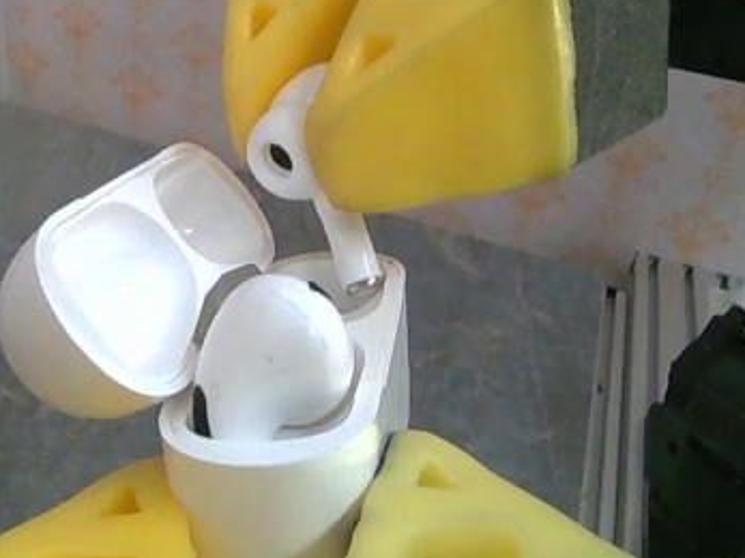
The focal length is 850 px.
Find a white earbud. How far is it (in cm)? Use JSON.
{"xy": [275, 361], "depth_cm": 7.8}
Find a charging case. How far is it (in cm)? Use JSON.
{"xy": [108, 286], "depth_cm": 8.2}
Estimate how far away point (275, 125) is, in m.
0.11
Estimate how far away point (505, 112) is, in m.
0.11
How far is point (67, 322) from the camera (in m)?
0.07
